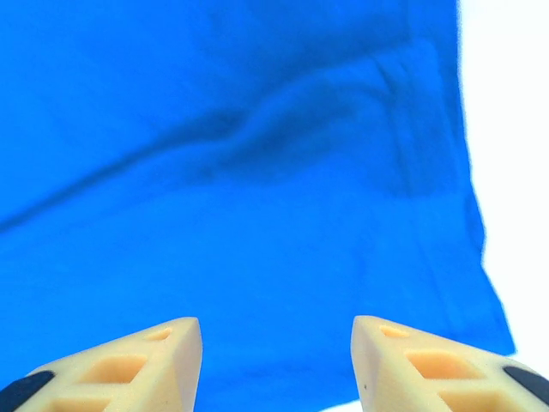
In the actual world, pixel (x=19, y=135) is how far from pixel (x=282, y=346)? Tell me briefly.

Straight line: 15.0 cm.

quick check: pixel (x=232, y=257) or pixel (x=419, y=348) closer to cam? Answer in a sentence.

That would be pixel (x=419, y=348).

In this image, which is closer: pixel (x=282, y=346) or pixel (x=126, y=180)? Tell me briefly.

Pixel (x=126, y=180).

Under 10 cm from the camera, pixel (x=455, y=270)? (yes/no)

No.

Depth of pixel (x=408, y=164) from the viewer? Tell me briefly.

Around 14.0 cm.

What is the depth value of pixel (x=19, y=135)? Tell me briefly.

Roughly 13.5 cm.

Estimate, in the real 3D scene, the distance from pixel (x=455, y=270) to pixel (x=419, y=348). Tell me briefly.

About 10.2 cm.

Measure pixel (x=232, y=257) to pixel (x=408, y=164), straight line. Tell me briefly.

~8.7 cm

